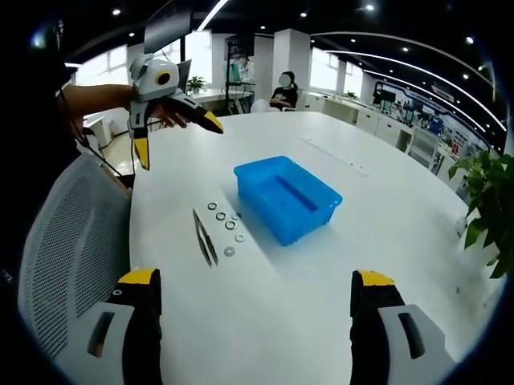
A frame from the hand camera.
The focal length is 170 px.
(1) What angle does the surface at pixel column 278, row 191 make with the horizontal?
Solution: 1°
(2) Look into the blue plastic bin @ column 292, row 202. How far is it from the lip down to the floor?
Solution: 5 centimeters
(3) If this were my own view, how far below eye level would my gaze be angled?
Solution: 38°
